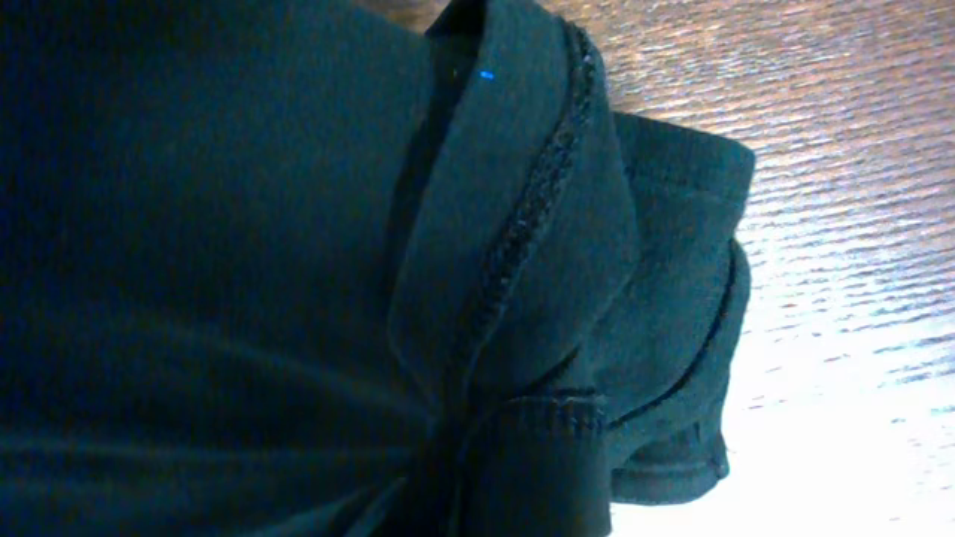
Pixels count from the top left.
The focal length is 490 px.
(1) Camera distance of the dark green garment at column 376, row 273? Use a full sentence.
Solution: As far as I can tell, the dark green garment is 85mm from the camera.
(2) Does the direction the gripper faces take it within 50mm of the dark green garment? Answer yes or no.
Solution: Yes
